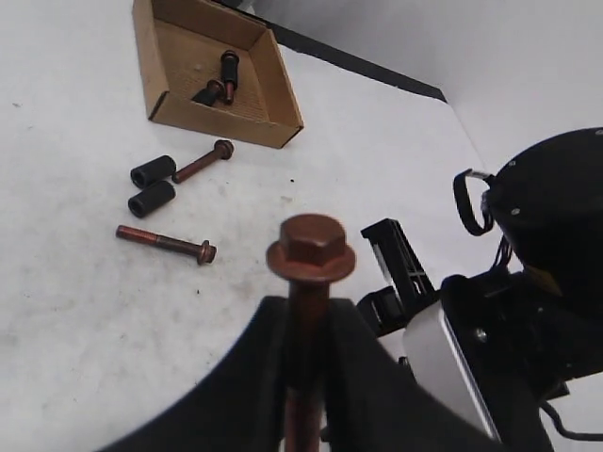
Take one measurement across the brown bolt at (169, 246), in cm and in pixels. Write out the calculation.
Real size ~ 7.3 cm
Edges: (117, 237), (215, 255)
Size in pixels = sqrt((215 - 117)**2 + (255 - 237)**2) = 100 px
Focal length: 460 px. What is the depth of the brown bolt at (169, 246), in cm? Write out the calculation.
Distance from the camera = focal length * real size / size in pixels = 460 * 7.3 / 100 = 33.6 cm
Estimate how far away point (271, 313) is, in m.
0.10
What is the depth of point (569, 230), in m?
0.17
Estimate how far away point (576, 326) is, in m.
0.20
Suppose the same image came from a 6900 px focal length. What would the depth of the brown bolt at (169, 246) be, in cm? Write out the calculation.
Distance from the camera = focal length * real size / size in pixels = 6900 * 7.3 / 100 = 503.7 cm
